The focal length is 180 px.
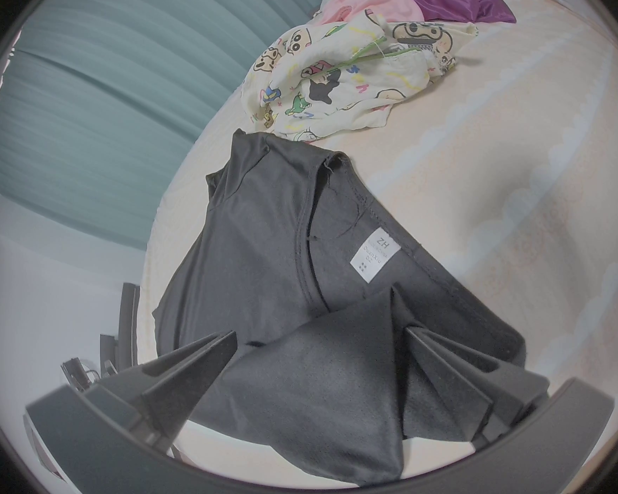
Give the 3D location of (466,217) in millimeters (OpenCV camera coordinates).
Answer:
(92, -17, 84)

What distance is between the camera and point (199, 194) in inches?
16.20

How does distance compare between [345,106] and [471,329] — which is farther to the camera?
[345,106]

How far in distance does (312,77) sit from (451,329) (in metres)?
0.25

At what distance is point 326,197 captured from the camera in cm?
14.8

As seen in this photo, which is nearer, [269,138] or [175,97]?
[269,138]

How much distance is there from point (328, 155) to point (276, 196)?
73 millimetres

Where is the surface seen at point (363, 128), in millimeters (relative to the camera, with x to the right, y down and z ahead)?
(51, -111, 148)

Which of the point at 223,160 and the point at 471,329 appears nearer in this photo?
the point at 471,329

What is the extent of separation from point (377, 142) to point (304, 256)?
0.11 m

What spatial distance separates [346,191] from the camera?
13.7cm

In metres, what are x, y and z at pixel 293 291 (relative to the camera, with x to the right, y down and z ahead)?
(-0.013, 0.035, 0.142)

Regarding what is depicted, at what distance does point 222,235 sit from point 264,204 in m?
0.09

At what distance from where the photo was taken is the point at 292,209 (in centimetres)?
16.8

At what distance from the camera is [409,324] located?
84 mm

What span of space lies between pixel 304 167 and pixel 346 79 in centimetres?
9.6

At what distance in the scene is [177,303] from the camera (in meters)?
0.29

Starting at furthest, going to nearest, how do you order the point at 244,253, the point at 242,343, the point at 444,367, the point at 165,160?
the point at 165,160 > the point at 244,253 > the point at 242,343 > the point at 444,367

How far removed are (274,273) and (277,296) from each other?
0.068 feet

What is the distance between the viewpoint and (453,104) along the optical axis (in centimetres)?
9.7

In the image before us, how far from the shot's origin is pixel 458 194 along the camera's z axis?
0.293ft

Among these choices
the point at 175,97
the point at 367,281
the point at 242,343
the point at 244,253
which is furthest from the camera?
the point at 175,97

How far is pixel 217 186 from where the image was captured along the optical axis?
293 millimetres
